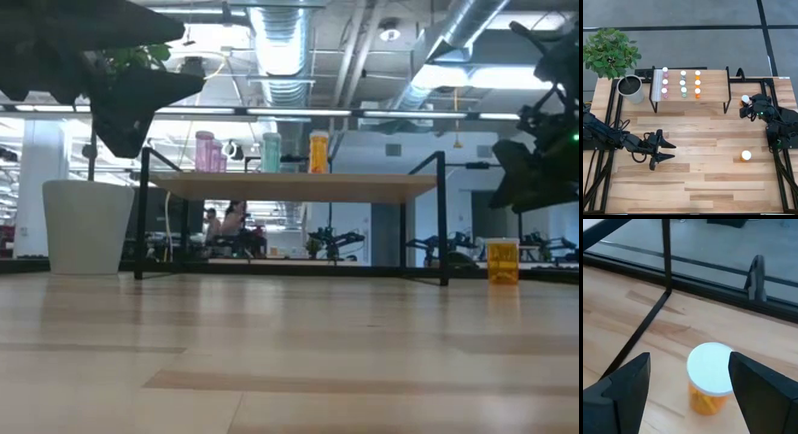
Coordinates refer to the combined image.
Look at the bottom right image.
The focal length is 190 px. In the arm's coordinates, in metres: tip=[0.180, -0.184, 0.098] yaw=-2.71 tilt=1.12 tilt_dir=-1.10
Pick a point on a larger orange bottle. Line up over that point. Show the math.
Larger orange bottle: at (709, 378)
Going straight down, the gripper lands at: (690, 422)
Error right in the picture ≈ 0.016 m
Error up in the picture ≈ 0.013 m
Picture right, in the arm's axes = (cos(yaw), sin(yaw)) = (cos(-2.71), sin(-2.71)) = (-0.908, -0.418)
Picture up, in the arm's axes = (-sin(yaw), cos(yaw)) = (0.418, -0.908)
Move = error right × picture right + error up × picture up = 0.016 × (-0.908, -0.418) + 0.013 × (0.418, -0.908) = (-0.009, -0.018) m
Goal = tip + move = (0.180, -0.184) + (-0.009, -0.018) = (0.171, -0.202) m
Distance to move = √((-0.009)² + (-0.018)²) = 0.02012 m
Already lined up (within 0.02 m)? 0.02012 ≥ 0.02, so no
